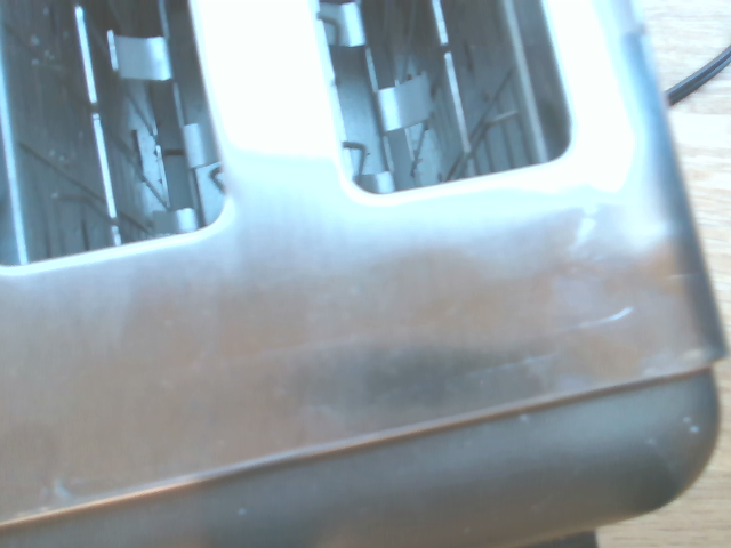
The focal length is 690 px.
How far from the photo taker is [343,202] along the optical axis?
0.335 feet

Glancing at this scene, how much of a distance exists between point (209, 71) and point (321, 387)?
0.163ft

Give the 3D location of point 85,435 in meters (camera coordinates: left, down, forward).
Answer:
(0.039, 0.023, 0.097)

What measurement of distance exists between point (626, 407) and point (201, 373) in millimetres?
62

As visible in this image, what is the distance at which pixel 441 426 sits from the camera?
0.326 feet

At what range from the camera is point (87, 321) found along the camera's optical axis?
9.8cm

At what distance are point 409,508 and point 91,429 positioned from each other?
0.046 metres

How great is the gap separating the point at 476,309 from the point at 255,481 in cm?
4.0

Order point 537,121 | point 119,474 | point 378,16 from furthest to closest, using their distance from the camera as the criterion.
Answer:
point 378,16
point 537,121
point 119,474

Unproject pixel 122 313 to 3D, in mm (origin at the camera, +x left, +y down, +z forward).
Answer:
(35, 6, 98)

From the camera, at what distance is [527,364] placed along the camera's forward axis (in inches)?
3.97

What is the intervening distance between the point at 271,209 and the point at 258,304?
1.4 centimetres

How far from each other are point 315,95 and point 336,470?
0.055 m

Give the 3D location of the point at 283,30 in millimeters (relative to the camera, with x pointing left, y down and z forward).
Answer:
(13, -36, 106)

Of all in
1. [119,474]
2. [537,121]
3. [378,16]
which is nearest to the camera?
[119,474]

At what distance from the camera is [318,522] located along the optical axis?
10.0 cm

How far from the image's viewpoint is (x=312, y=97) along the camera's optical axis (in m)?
0.104

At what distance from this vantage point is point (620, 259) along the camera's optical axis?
0.341ft

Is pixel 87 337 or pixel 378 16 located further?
pixel 378 16

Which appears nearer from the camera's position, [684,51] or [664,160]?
[664,160]

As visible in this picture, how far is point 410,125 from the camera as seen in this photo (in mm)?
181

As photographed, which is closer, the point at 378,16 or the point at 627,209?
the point at 627,209

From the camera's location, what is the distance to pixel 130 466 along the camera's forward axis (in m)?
0.096
